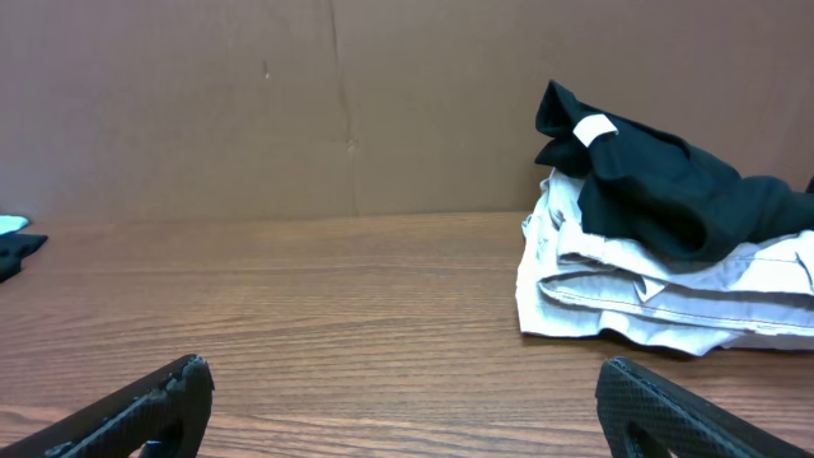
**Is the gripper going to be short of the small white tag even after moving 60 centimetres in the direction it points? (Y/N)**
N

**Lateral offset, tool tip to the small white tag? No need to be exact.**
right 17 centimetres

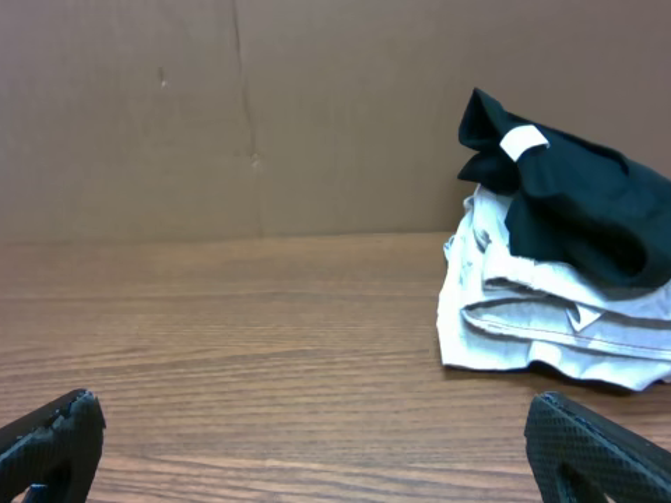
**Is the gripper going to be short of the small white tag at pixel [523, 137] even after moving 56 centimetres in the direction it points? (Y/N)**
N

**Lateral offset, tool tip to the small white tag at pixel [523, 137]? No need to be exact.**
right 17 centimetres

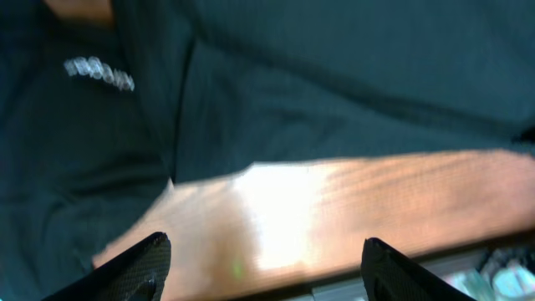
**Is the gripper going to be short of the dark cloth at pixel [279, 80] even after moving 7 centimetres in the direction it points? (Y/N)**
Y

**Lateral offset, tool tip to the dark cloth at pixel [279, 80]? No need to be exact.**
right 1 centimetre

